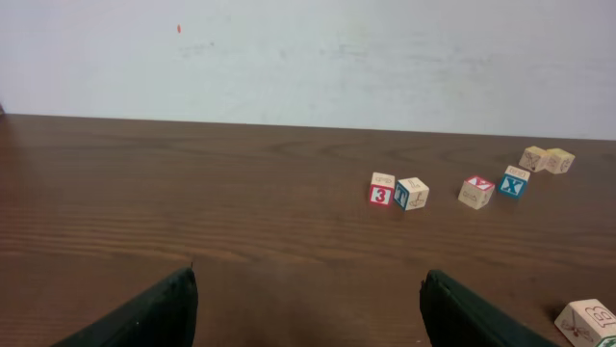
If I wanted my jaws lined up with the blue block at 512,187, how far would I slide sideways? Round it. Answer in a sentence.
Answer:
The side-to-side move that centers the gripper on the blue block at 512,187 is 11 in right.
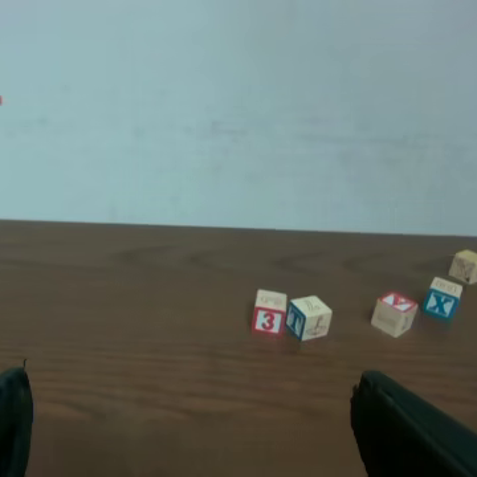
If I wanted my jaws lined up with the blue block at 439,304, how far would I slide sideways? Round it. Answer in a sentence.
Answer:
The side-to-side move that centers the gripper on the blue block at 439,304 is 10 in right.
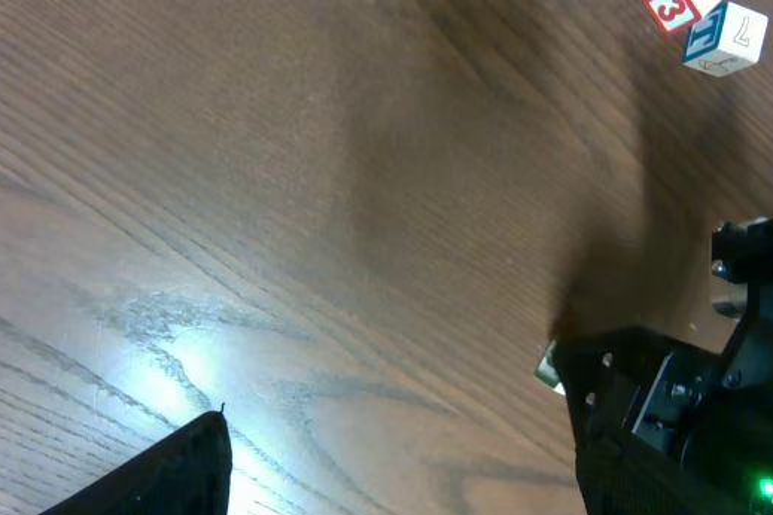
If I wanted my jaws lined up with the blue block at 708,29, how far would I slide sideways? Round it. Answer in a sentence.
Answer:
The side-to-side move that centers the gripper on the blue block at 708,29 is 7 in right.
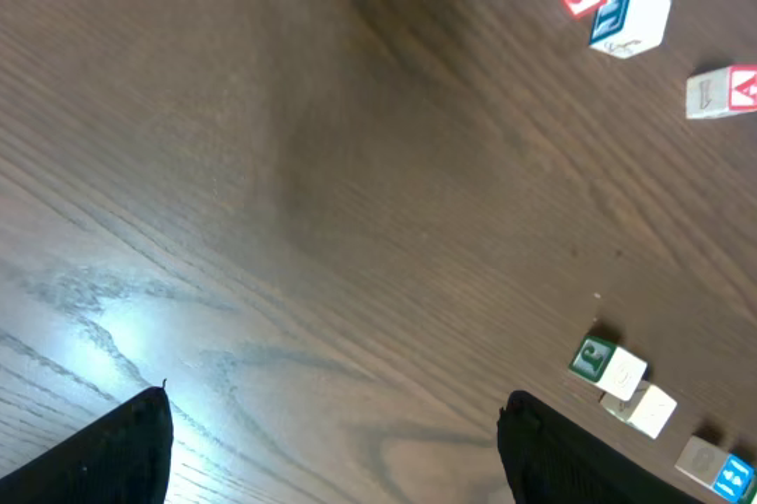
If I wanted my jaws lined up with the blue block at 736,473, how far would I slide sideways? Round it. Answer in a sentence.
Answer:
The side-to-side move that centers the gripper on the blue block at 736,473 is 13 in right.
